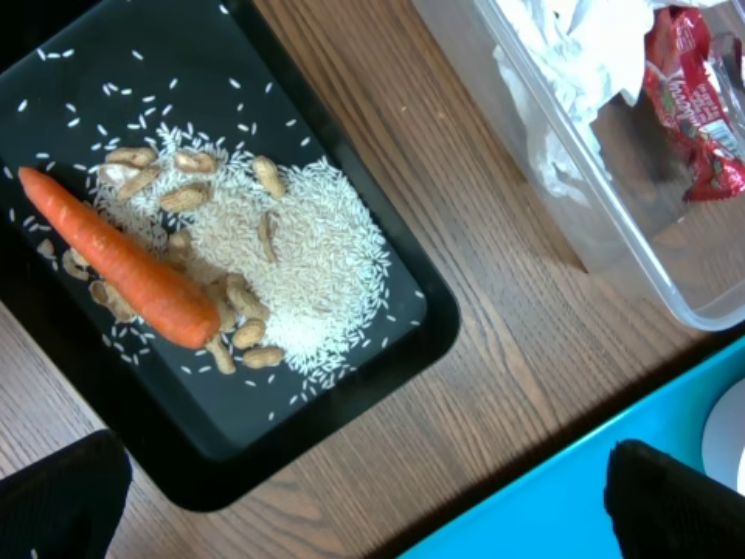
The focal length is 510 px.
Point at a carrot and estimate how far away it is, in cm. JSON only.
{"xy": [173, 305], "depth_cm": 26.2}
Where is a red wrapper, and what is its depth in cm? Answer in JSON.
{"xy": [717, 152], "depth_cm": 24.3}
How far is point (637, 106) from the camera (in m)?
0.30
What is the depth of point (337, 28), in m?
0.28
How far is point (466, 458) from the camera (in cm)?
32.2
